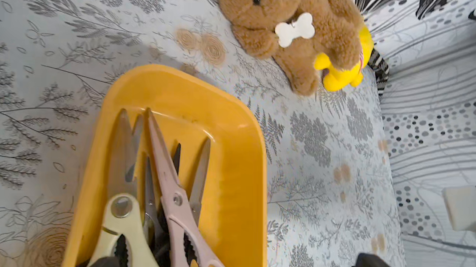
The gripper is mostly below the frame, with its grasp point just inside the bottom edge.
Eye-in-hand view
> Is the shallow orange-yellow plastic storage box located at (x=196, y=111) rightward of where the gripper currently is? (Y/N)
N.
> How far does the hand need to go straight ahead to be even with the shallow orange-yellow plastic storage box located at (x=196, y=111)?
Around 186 millimetres.
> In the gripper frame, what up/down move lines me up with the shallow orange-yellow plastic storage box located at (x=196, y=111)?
Down by 27 millimetres.
